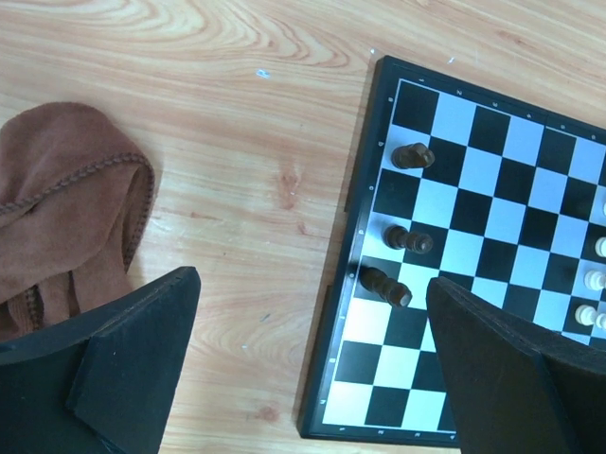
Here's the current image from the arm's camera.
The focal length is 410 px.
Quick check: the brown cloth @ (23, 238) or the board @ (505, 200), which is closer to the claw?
the brown cloth

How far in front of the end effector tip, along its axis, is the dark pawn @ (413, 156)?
about 125mm

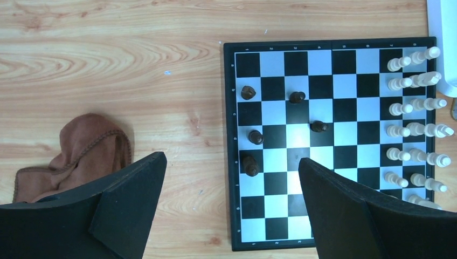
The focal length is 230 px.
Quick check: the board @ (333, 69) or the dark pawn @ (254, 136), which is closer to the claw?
the dark pawn

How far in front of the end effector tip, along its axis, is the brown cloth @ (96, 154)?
about 76mm

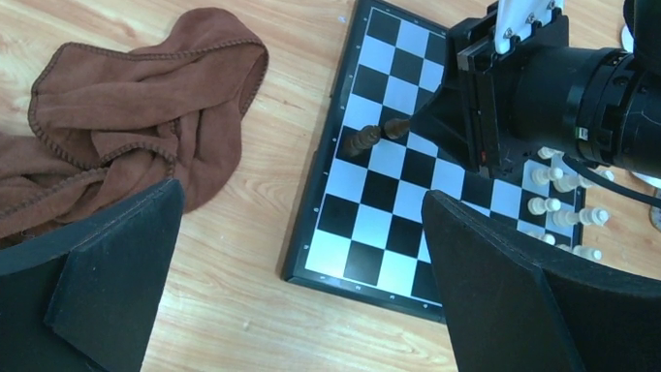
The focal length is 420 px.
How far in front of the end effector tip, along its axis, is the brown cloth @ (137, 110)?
about 135mm

